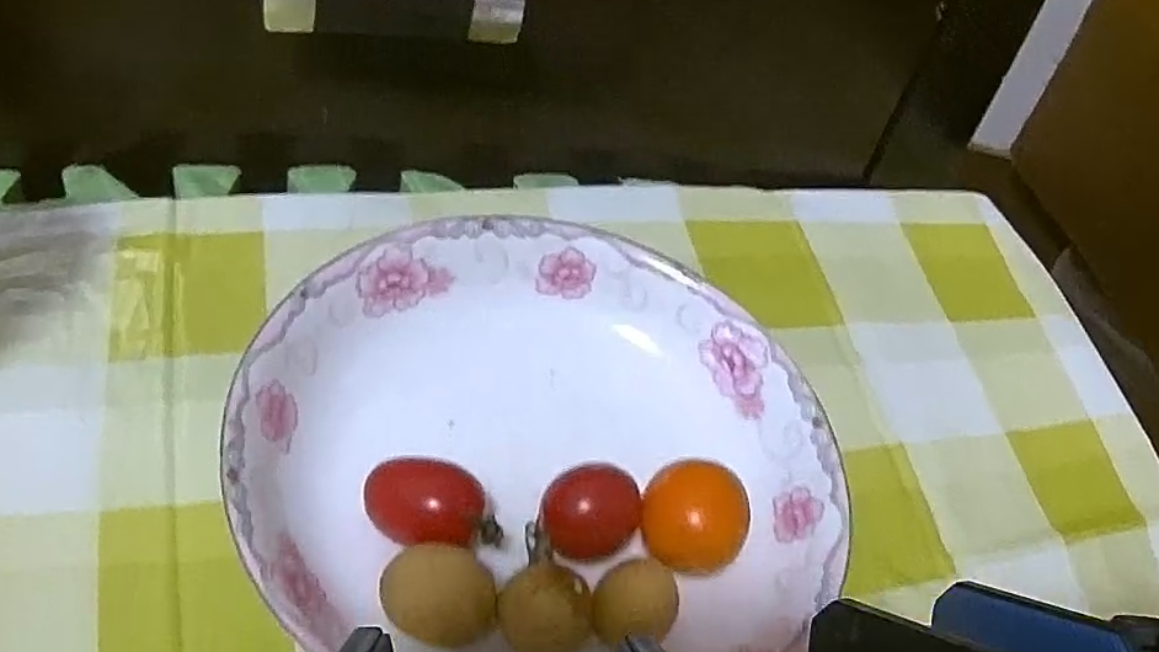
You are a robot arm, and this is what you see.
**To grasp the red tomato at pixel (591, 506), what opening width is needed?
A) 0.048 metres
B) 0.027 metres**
B

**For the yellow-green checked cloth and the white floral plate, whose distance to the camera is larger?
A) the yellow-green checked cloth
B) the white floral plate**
B

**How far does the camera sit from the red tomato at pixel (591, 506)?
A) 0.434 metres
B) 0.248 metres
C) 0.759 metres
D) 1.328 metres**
B

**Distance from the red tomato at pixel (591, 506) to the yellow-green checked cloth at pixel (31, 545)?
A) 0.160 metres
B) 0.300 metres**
A

